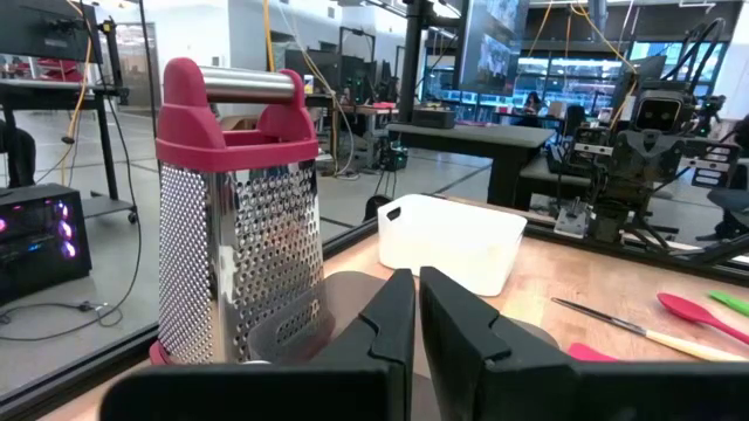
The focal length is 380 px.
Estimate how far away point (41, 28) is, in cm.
217.5
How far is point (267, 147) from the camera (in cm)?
26.7
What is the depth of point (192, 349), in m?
0.29
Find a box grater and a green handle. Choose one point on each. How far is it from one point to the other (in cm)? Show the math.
Box grater: pixel (240, 249), depth ≈ 27.1 cm
Green handle: pixel (719, 294), depth ≈ 52.5 cm
Difference in the image plane ≈ 58.3 cm
Depth difference = 52.5 - 27.1 = 25.4 cm
Straight-line distance = √(difference in the image plane² + depth difference²) = √(58.3² + 25.4²) = 63.6 cm
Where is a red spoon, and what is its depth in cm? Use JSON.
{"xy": [680, 305], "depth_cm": 48.0}
